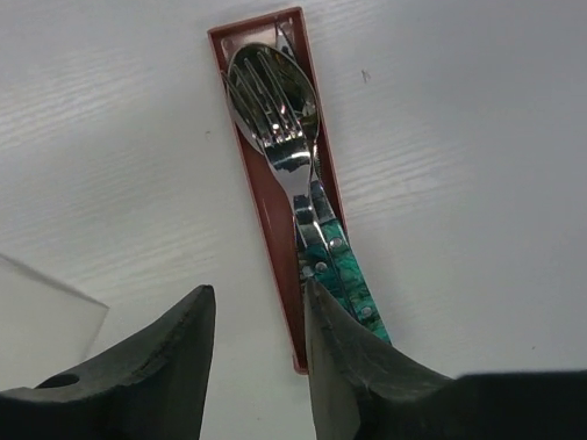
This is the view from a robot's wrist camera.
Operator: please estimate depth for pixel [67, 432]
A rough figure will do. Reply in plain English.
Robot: 46 mm or so.
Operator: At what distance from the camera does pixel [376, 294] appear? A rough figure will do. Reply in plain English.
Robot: Looks like 296 mm.
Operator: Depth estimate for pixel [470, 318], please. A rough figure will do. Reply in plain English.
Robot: 310 mm from the camera.
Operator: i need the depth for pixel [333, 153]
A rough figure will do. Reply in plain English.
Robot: About 265 mm from the camera.
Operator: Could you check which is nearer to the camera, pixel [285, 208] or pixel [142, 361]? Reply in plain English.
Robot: That's pixel [142, 361].
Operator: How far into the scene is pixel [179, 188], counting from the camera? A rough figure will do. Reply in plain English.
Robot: Approximately 261 mm.
